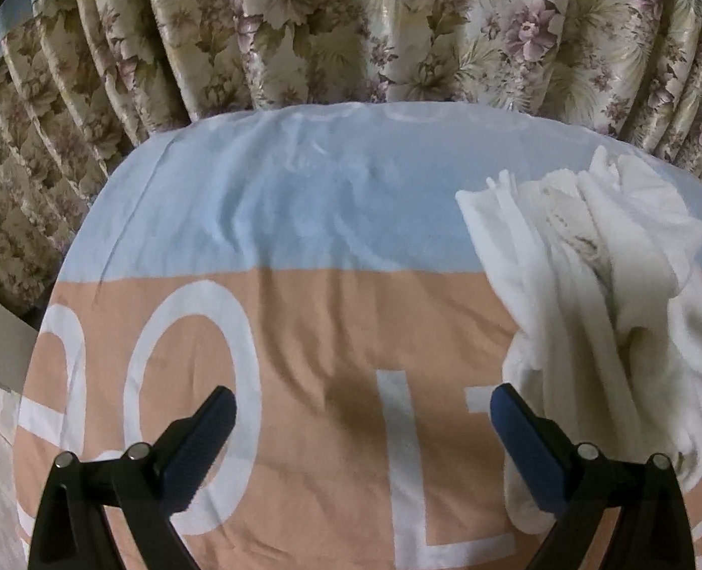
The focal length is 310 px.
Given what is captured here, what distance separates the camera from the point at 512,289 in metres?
0.17

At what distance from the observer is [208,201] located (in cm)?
23.3

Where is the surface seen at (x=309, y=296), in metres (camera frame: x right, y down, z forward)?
(-0.025, 0.007, 0.184)

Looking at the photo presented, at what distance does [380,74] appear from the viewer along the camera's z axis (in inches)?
17.58

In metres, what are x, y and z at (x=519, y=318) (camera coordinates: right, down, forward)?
(0.094, 0.018, 0.154)

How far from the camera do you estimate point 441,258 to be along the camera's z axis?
0.641 feet

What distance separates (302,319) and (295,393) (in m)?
0.04

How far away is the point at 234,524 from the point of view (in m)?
0.11

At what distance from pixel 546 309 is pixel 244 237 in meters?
0.20

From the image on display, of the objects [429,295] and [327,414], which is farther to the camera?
[429,295]

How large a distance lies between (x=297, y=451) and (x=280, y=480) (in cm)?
1.8

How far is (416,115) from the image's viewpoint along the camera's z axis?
0.29m

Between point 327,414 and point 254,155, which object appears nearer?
point 327,414

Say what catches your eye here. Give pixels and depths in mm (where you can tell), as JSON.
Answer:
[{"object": "white garment", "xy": [608, 292]}, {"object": "bed sheet", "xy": [311, 348], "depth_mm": 166}]

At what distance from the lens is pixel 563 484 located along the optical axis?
0.05 metres

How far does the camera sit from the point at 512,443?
8.2 cm

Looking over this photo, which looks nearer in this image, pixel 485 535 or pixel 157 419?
pixel 485 535

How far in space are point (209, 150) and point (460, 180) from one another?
24.4cm
